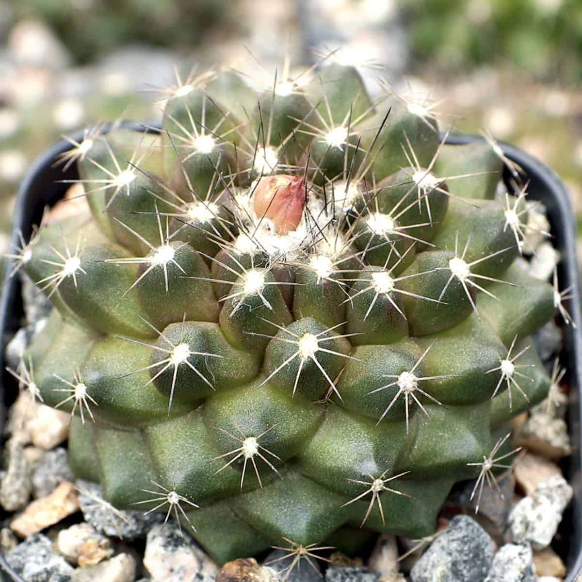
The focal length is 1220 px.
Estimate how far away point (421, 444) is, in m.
0.145
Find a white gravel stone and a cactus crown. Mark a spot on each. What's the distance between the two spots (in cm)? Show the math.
White gravel stone: at (112, 515), depth ≈ 15.8 cm
Cactus crown: at (287, 311), depth ≈ 14.2 cm
Gap across the image ≈ 3.5 cm
Depth gap = 15.8 - 14.2 = 1.6 cm
Distance = sqrt(gap across the image^2 + depth gap^2) = sqrt(3.5^2 + 1.6^2) = 3.8 cm
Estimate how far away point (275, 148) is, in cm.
15.7
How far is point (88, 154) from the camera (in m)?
0.159
